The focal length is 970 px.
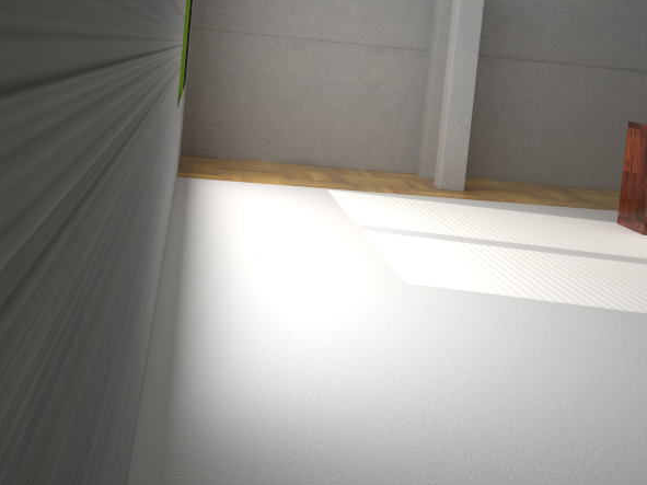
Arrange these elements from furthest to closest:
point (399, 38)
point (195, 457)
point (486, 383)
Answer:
point (399, 38) > point (486, 383) > point (195, 457)

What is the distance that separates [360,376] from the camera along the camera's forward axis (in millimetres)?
3096

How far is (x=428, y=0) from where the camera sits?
8.28 metres

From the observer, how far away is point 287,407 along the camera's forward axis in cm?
277

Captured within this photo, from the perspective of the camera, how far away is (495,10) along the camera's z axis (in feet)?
27.5

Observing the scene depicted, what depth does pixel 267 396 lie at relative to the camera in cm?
284

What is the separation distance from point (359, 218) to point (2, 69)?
561cm

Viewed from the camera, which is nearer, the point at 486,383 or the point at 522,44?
the point at 486,383

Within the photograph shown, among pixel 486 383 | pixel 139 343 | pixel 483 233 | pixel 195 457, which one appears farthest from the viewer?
pixel 483 233

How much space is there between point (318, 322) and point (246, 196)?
2.85 meters

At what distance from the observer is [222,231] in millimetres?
5140

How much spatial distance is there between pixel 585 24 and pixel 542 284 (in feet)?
15.1

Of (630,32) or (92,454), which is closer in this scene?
(92,454)

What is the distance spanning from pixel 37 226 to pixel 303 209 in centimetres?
558

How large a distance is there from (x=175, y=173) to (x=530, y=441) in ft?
12.2

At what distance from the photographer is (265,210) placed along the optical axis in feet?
19.4

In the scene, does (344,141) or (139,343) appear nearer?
(139,343)

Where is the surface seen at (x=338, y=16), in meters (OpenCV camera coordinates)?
(0.13, -1.94, 8.21)

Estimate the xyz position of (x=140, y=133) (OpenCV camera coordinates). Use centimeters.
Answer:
(-27, -16, 142)

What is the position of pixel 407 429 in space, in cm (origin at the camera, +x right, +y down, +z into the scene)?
(23, 50, 271)

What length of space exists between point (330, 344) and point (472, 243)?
2.29m

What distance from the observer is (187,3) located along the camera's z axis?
552 cm

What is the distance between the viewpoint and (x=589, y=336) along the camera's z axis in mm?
3816
